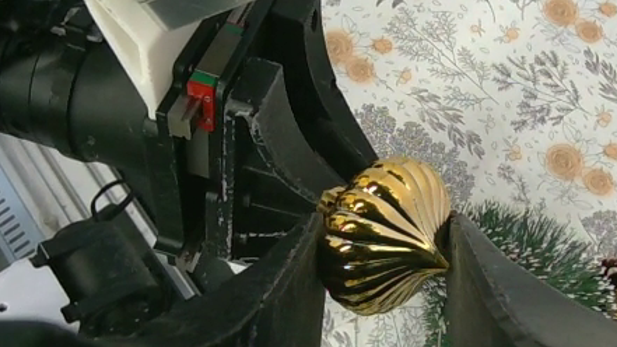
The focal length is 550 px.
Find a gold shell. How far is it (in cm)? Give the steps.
Position in the image: (378, 252)
Opposite edges: (384, 160), (384, 311)
Span in the image = 311 - 160 = 151 px
Physical span ≈ 3.9 cm
Distance = focal length × physical span / span in the image = 550 × 3.9 / 151 = 14.2 cm
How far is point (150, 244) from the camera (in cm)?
54.7
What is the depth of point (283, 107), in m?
0.173
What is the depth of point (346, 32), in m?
0.621
